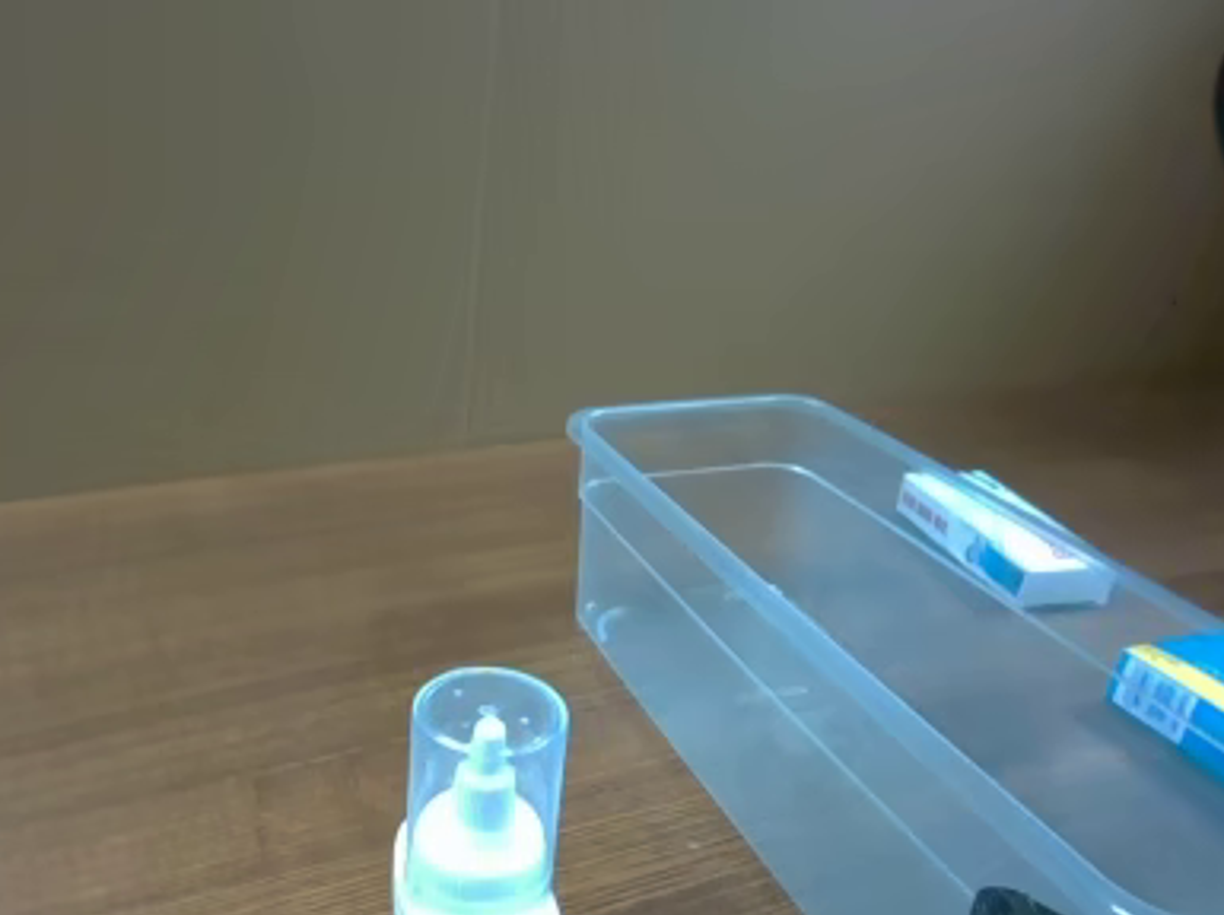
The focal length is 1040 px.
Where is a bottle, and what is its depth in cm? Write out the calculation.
Location: (488, 725)
Edge pixels: (395, 904), (557, 907)
Size in pixels = √((557 − 395)² + (907 − 904)²) = 162 px
True size ≈ 3.0 cm
Distance = focal length × true size / size in pixels = 1040 × 3.0 / 162 = 19.3 cm
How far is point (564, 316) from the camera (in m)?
0.646
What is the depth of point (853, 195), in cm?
67.7
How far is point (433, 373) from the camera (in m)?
0.634
